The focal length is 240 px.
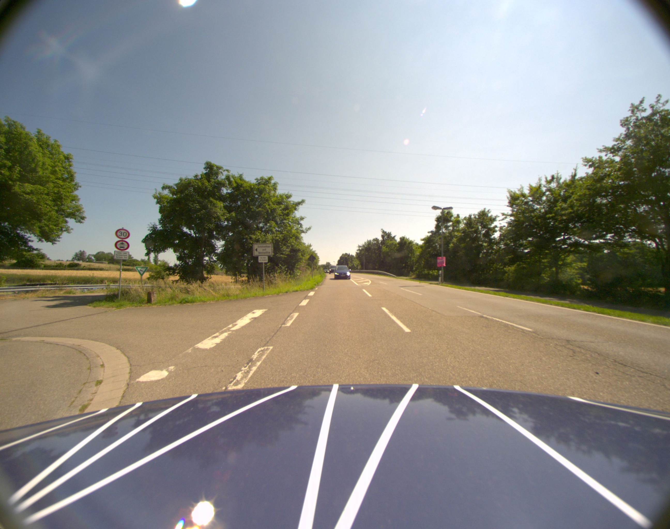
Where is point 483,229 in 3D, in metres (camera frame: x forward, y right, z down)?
(22.67, 14.19, -3.65)

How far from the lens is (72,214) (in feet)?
55.8

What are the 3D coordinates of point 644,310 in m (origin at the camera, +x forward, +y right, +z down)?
(9.71, 12.70, 1.80)

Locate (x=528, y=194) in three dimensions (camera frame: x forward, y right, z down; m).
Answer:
(17.14, 13.97, -5.27)

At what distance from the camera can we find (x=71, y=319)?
9.26m

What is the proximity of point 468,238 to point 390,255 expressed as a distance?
30.1 m

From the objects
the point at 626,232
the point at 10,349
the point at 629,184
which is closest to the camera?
the point at 10,349

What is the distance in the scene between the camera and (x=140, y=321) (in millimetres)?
8237

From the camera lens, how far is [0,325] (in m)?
8.40

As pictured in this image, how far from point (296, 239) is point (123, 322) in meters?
14.3

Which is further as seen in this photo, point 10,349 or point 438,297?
point 438,297

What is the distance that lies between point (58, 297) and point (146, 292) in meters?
9.10

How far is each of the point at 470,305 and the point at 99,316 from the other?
15.0m

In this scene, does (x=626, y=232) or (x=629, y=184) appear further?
(x=626, y=232)

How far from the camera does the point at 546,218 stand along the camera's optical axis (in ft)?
52.8

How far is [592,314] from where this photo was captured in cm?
702

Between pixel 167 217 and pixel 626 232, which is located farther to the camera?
pixel 167 217

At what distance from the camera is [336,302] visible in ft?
33.3

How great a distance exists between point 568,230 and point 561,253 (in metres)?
3.89

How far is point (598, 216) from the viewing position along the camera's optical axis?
14.1 m

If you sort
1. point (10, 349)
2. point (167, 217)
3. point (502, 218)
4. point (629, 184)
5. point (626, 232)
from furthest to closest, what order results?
point (502, 218) > point (167, 217) > point (626, 232) > point (629, 184) > point (10, 349)

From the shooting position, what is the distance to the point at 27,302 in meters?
14.0

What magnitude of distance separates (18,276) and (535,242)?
70.3 meters
